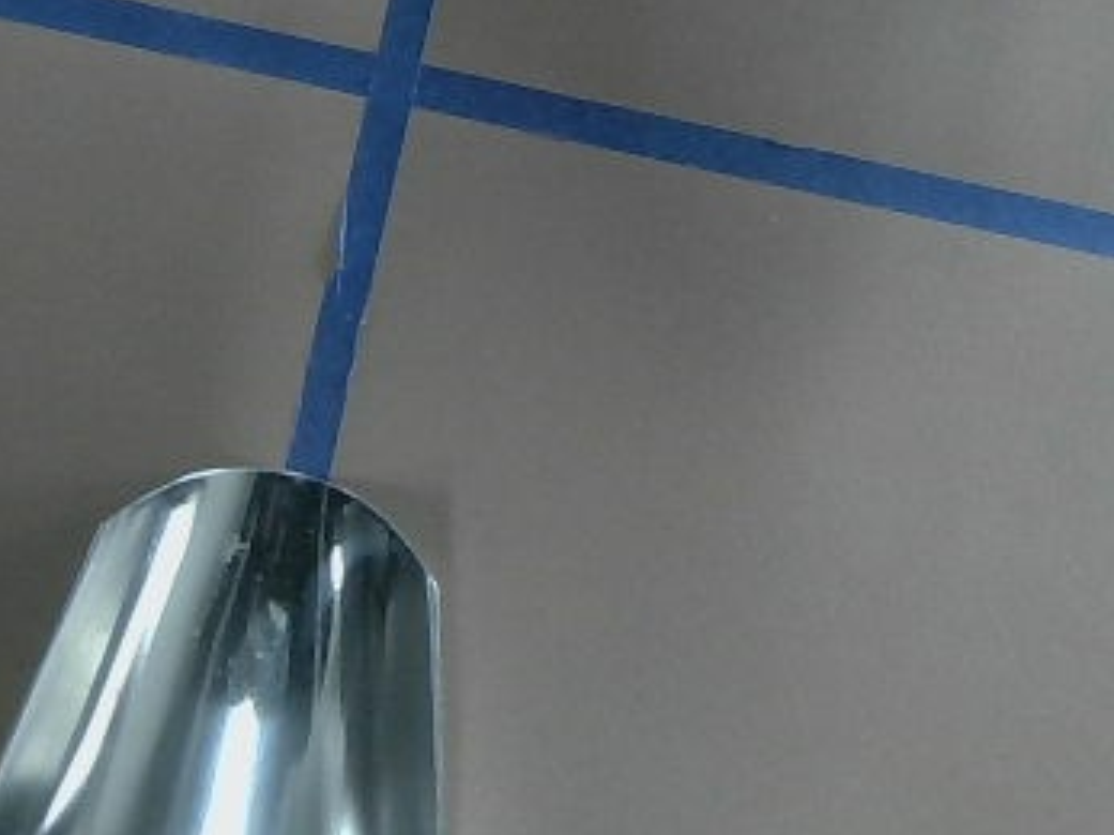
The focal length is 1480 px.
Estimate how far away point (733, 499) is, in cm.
33.0
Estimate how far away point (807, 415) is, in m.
0.33
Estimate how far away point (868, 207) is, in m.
0.34
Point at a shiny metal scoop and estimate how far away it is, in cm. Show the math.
Position in the image: (213, 798)
Edge pixels: (17, 730), (435, 730)
Size in the image = 435 - 17 = 418 px
Real size ~ 8.4 cm
Depth = focal length * real size / size in the image = 1480 * 8.4 / 418 = 29.7 cm
